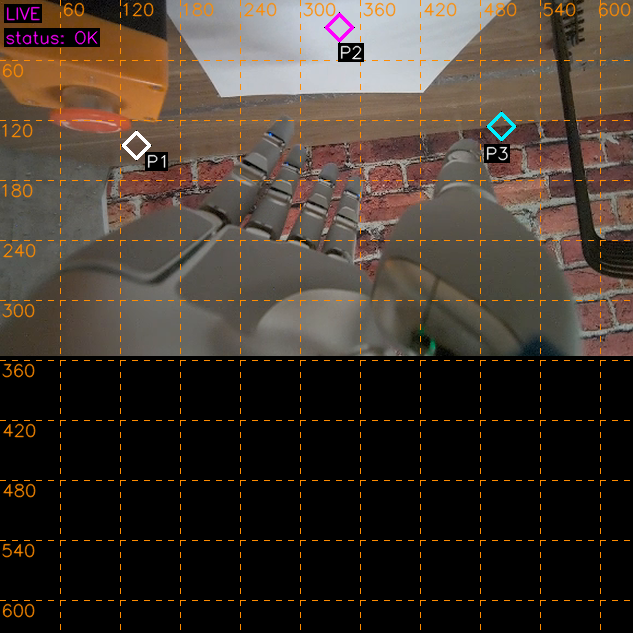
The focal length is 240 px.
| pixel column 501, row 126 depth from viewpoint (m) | 0.527 |
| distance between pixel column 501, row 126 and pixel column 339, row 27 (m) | 0.498 |
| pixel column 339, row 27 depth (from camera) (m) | 0.221 |
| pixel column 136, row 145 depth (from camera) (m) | 0.502 |
